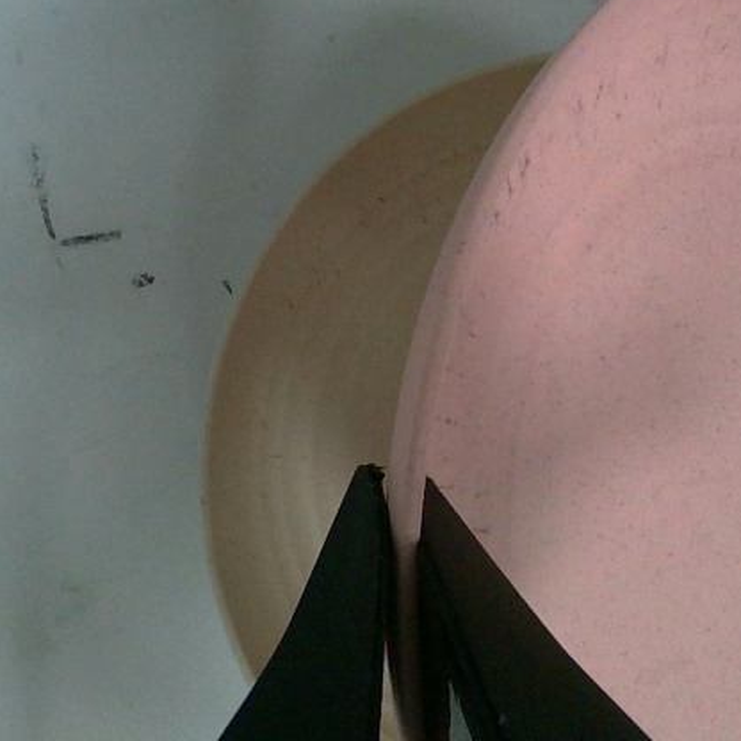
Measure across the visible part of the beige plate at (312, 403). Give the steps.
Actual span ≈ 14.9 cm
Edge pixels: (221, 609), (421, 99)
Span in the image = √((421 − 221)² + (609 − 99)²) = 548 px
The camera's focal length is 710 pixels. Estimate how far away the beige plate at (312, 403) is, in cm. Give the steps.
Depth = focal length × actual span ÷ span in the image = 710 × 14.9 ÷ 548 = 19.3 cm
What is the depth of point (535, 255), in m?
0.123
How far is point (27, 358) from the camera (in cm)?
19.2
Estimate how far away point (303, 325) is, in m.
0.185
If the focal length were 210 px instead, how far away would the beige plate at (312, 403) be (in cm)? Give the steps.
Depth = focal length × actual span ÷ span in the image = 210 × 14.9 ÷ 548 = 5.7 cm
